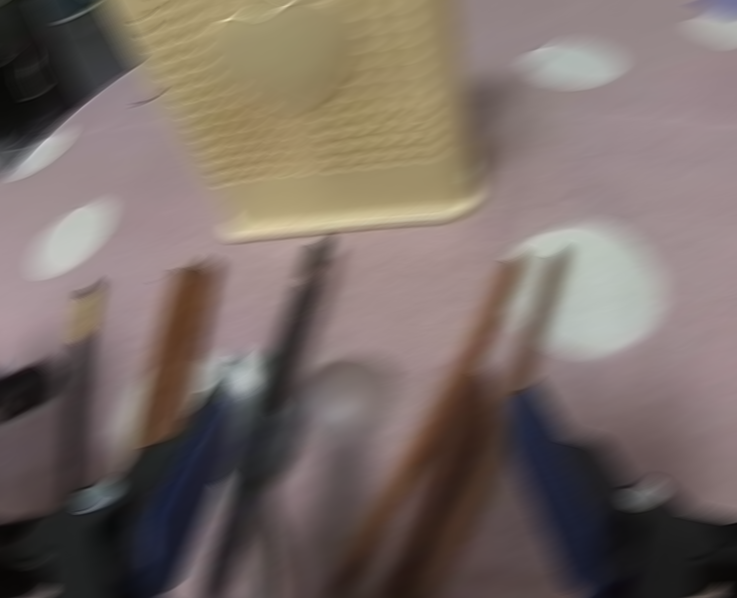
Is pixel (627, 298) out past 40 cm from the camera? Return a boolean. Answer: False
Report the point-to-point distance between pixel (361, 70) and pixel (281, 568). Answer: Roughly 18.8 cm.
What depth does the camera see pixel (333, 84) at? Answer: Roughly 19.0 cm.
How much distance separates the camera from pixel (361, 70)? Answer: Roughly 18.5 cm.
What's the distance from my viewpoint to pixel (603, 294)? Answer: Roughly 19.8 cm.
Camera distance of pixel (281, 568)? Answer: Roughly 15.9 cm.
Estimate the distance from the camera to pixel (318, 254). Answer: Roughly 22.6 cm.
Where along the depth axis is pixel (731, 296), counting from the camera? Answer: Roughly 18.0 cm.
